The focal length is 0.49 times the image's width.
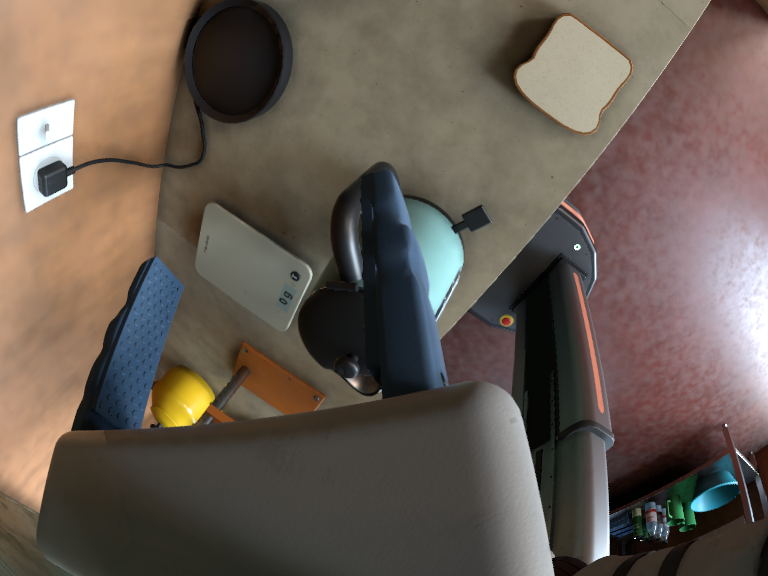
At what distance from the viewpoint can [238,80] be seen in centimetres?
42.5

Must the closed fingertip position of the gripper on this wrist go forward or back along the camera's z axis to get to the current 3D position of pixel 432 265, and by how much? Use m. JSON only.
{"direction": "forward", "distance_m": 0.249}

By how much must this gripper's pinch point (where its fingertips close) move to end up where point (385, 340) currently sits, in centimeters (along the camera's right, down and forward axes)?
(0.6, 4.3, -5.7)

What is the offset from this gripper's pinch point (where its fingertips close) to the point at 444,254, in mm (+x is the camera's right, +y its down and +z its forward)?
(73, -5, 276)

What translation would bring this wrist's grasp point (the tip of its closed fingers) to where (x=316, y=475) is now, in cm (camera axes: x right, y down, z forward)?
(-0.5, 6.0, -8.2)

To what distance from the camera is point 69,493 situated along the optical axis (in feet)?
0.198

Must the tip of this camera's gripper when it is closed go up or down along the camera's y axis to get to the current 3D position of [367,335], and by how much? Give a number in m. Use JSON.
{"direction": "down", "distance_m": 0.042}

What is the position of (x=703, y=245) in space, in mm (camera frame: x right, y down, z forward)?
(1226, -163, 1055)

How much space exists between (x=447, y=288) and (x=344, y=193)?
0.165 metres

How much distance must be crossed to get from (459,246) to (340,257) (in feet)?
0.629

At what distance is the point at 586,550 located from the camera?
38.3 cm

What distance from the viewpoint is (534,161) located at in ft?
1.282

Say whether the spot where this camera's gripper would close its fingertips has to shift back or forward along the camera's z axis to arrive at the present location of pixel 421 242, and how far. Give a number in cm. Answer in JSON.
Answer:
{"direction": "forward", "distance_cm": 25.6}

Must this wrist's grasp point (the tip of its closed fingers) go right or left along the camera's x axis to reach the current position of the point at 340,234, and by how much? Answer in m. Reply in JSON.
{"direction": "left", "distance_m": 0.030}

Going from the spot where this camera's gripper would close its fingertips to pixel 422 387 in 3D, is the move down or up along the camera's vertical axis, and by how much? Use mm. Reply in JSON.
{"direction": "down", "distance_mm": 50}

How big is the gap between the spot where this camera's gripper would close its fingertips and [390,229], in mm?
39

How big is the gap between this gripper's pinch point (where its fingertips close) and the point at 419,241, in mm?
260

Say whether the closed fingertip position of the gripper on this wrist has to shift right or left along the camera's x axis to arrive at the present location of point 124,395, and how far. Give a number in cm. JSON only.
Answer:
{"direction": "left", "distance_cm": 8.8}

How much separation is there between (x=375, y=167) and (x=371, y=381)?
22.6 cm

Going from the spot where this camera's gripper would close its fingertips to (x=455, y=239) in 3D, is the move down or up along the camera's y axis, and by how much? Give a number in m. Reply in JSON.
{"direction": "up", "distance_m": 0.027}
